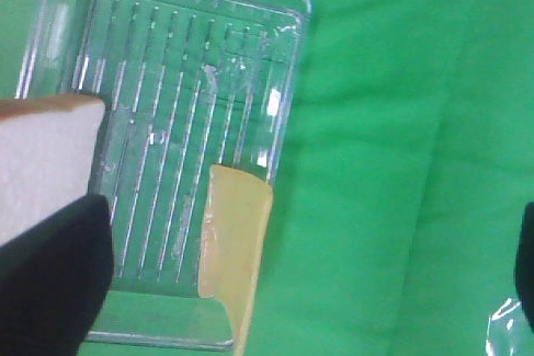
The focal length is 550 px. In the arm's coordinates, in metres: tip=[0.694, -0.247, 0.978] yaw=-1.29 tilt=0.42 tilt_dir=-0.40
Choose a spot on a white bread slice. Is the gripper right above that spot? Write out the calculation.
White bread slice: at (31, 146)
Going straight down, the gripper lands at: (213, 132)
Offset right in the picture ≈ -0.084 m
Offset up in the picture ≈ 0.004 m
Picture right, in the arm's axes = (cos(yaw), sin(yaw)) = (cos(-1.29), sin(-1.29)) = (0.277, -0.961)
Picture up, in the arm's axes = (-sin(yaw), cos(yaw)) = (0.961, 0.277)
Move = offset right * picture right + offset up * picture up = -0.084 * (0.277, -0.961) + 0.004 * (0.961, 0.277) = (-0.019, 0.082) m
Target = tip + move = (0.694, -0.247) + (-0.019, 0.082) = (0.675, -0.165) m
Length of the move = sqrt((-0.019)^2 + 0.082^2) = 0.084 m
Lined up (within 0.02 m)? 0.084 >= 0.02, so no
